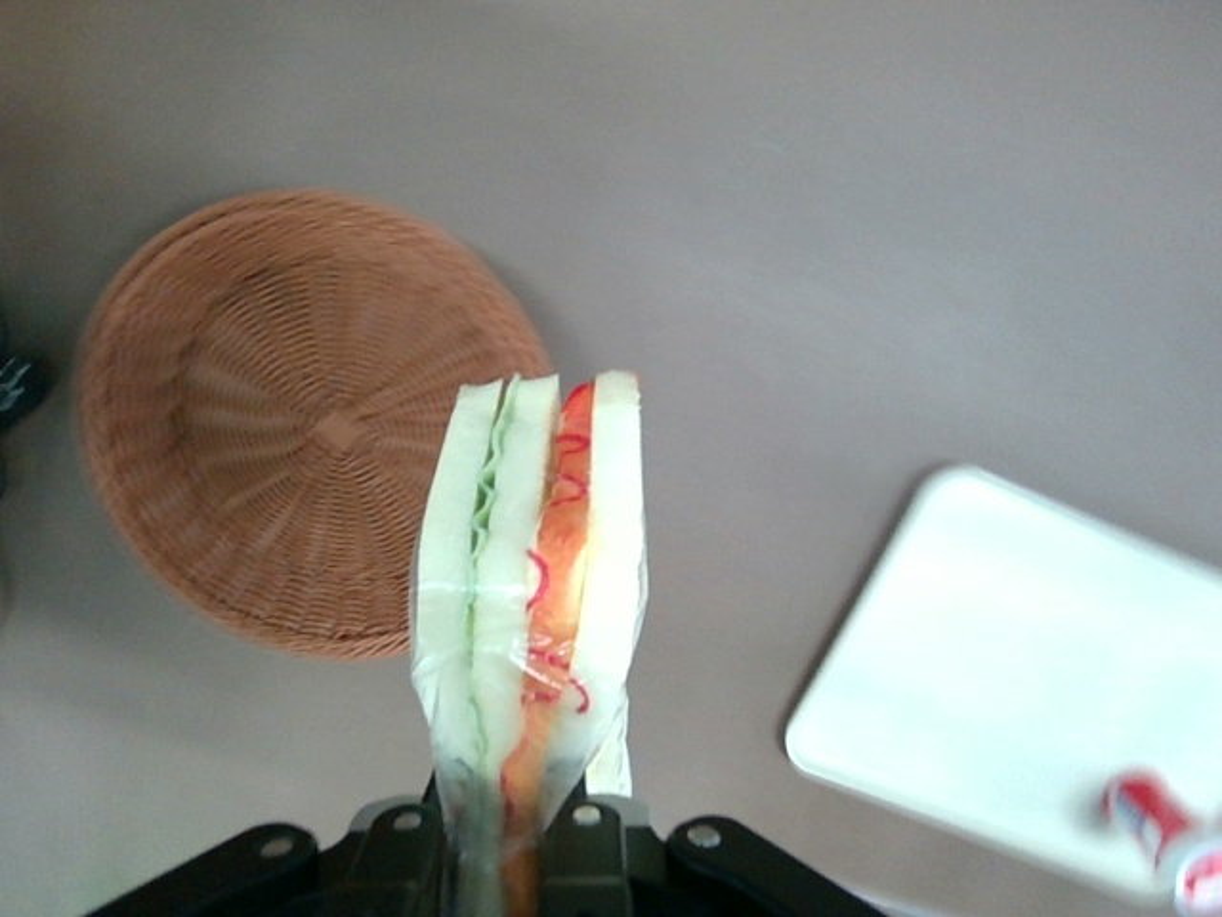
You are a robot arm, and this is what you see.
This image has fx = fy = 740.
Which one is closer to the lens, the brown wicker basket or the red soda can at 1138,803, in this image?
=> Closer: the brown wicker basket
